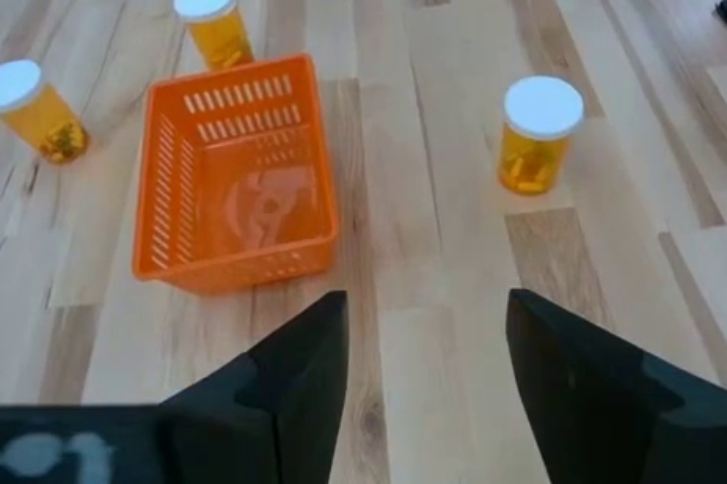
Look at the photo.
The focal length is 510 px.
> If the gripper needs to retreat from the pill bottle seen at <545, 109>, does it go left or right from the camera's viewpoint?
left
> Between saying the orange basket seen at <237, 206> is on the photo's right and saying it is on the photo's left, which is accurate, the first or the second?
the second
